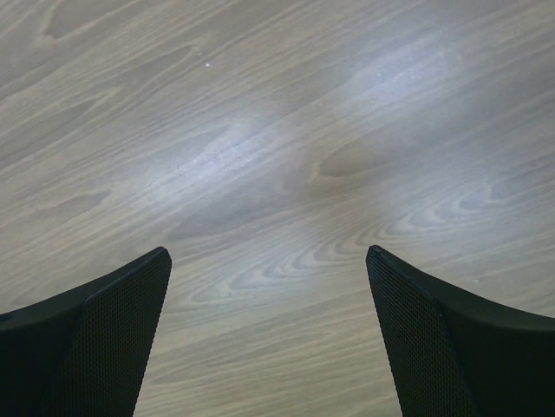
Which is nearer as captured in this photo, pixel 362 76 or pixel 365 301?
pixel 362 76

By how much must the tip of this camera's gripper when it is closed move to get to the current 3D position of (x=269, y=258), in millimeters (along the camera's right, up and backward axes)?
(-4, -24, -165)

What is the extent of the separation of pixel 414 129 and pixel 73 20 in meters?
0.31

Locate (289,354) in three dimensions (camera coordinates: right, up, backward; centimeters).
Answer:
(0.9, -14.1, -33.2)

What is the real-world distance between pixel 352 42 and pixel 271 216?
0.511 feet

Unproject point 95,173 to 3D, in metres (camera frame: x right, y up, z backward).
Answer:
(-0.178, 0.036, -0.327)

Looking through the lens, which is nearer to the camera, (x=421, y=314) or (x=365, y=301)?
(x=421, y=314)

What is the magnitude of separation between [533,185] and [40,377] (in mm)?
316

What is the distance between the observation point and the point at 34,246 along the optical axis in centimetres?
36.0

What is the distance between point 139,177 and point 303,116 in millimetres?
164

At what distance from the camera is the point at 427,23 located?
249mm

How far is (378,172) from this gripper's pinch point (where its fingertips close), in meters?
0.17

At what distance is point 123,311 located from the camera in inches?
4.26

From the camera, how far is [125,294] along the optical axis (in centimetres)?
11.0

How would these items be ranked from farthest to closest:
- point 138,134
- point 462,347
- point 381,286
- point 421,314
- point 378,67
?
1. point 138,134
2. point 378,67
3. point 381,286
4. point 421,314
5. point 462,347

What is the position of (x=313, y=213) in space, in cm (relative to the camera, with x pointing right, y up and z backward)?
(2.9, -0.3, -29.7)

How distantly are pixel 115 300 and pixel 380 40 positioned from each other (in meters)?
0.25

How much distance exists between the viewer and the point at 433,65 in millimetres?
255

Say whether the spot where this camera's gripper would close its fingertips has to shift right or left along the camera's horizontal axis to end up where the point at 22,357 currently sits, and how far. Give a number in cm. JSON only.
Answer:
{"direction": "left", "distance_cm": 4.5}

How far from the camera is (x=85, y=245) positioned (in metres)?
0.35

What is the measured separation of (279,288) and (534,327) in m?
0.27

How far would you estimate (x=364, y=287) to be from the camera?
0.30 meters

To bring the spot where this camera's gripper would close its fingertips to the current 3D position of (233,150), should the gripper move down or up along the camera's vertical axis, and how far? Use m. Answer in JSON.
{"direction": "up", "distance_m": 0.072}

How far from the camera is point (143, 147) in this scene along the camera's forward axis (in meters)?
0.31

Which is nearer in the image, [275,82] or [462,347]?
[462,347]

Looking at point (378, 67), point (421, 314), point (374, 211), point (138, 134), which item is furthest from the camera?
point (138, 134)

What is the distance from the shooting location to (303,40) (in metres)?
0.27
